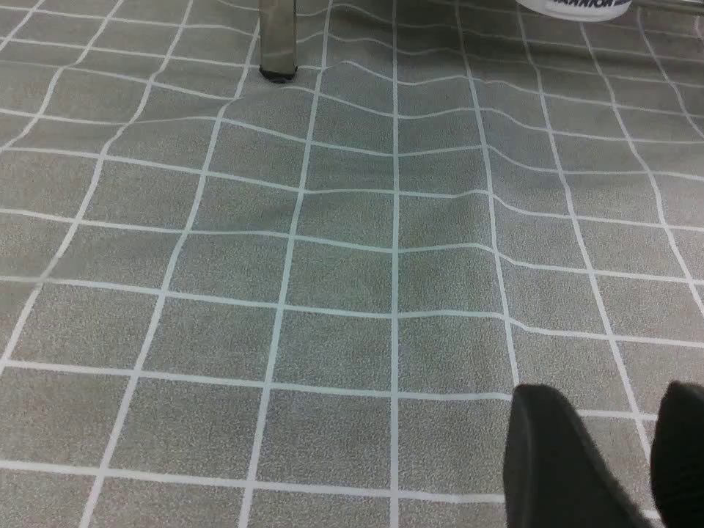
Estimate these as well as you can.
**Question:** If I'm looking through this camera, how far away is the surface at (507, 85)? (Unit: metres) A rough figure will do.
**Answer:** It's about 0.42 metres away.

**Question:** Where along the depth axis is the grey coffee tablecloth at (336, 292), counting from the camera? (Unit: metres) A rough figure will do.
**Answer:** 0.28 metres.

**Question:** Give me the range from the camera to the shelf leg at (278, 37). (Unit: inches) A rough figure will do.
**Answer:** Close to 15 inches.

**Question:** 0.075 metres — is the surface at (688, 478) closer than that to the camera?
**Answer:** No

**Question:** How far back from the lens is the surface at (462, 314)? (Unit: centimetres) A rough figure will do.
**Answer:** Around 28 centimetres.

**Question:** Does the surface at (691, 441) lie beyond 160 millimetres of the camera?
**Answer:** No

